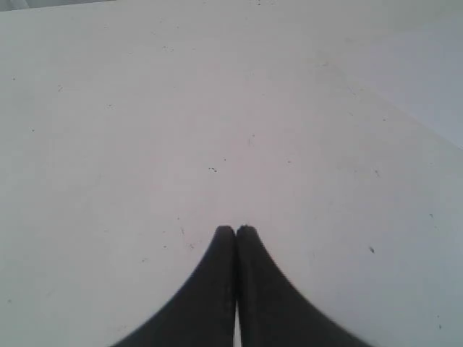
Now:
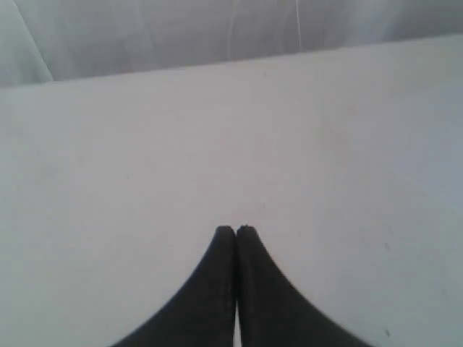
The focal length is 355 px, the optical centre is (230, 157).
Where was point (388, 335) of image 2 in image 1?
[374, 260]
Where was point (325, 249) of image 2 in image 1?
[316, 179]
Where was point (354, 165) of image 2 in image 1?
[350, 97]
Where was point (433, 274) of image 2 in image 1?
[424, 204]
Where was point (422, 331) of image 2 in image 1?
[409, 257]
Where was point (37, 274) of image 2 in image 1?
[18, 200]
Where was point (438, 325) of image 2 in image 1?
[425, 252]
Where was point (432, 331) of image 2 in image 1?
[419, 257]
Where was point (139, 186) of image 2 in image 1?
[124, 115]
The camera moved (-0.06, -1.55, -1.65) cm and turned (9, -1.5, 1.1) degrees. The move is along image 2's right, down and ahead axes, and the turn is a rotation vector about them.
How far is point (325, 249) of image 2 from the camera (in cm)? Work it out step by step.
Same point in image 1: (316, 179)
Lens distortion: small
Corrected for the turn = (316, 179) rotated by (-9, 1.5, -1.1) degrees = (329, 235)
Shift in y = 235 − 249 = -14 px
Pixels from centre = 235 − 157 = 78 px
Depth = (focal length × move down − pixels from centre × move ahead) ÷ shift = (355 × (-1.55) − 78 × (-1.65)) ÷ (-14) = (-550.25 − (-128.7)) ÷ (-14) = -421.55 ÷ (-14) = 30.1 cm
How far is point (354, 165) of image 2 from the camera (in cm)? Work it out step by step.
Same point in image 1: (350, 97)
Lens distortion: small
Corrected for the turn = (350, 97) rotated by (-9, 1.5, -1.1) degrees = (358, 151)
Shift in y = 151 − 165 = -14 px
Pixels from centre = 151 − 157 = -6 px
Depth = (focal length × move down − pixels from centre × move ahead) ÷ shift = (355 × (-1.55) − (-6) × (-1.65)) ÷ (-14) = (-550.25 − 9.9) ÷ (-14) = -560.15 ÷ (-14) = 40.0 cm
